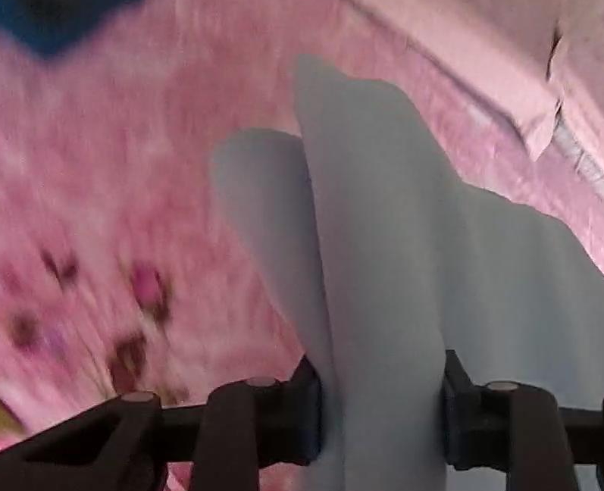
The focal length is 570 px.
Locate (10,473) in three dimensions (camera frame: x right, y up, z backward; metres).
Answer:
(-0.043, -0.032, -0.069)

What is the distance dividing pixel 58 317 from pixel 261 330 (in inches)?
6.77

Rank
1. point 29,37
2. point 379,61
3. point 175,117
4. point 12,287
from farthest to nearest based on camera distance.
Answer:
point 379,61 → point 175,117 → point 29,37 → point 12,287

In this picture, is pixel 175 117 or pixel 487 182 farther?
pixel 487 182

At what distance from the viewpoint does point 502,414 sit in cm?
9.5

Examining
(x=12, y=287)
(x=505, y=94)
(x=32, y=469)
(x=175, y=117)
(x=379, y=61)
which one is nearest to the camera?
(x=32, y=469)

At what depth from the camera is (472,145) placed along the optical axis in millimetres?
813

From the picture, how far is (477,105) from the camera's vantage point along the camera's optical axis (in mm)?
861

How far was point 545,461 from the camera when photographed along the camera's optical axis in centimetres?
7.1

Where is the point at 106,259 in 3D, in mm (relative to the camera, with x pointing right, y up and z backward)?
(-142, -11, -391)

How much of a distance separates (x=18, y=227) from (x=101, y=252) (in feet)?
0.212

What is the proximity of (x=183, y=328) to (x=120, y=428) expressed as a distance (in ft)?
1.101

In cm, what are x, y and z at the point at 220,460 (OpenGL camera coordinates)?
(-1.3, -3.1, -7.8)

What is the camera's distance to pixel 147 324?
15.55 inches

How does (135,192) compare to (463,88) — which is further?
(463,88)

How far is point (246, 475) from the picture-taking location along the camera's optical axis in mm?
74

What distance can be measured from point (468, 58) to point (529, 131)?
0.605 ft

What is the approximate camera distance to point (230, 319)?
446 mm

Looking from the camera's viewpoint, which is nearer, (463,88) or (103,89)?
(103,89)

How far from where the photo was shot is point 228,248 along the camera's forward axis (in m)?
0.470

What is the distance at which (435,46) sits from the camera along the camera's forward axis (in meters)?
0.783

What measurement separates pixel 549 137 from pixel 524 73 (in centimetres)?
15.6

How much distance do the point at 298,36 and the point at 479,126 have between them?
354 mm
